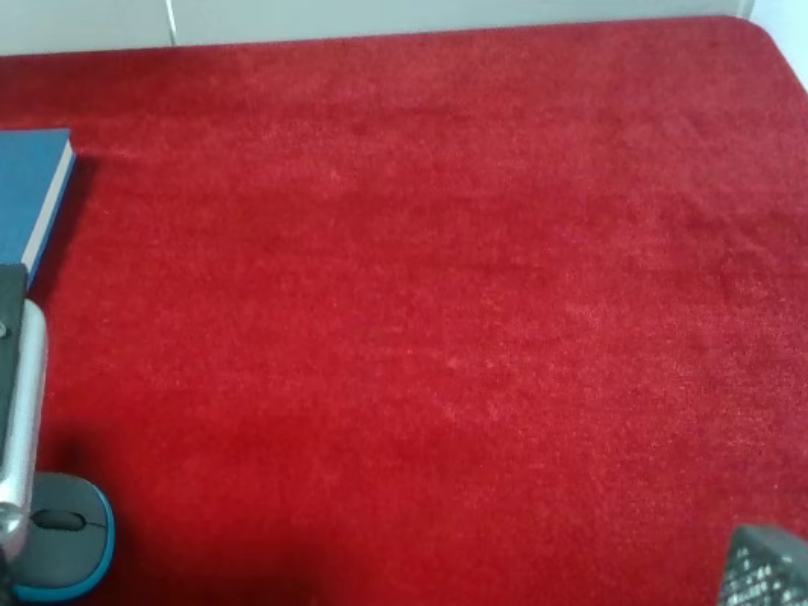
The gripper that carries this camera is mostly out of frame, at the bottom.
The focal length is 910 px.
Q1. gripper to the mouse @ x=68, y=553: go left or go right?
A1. Left.

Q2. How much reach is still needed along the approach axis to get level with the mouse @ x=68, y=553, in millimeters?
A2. 211 millimeters.

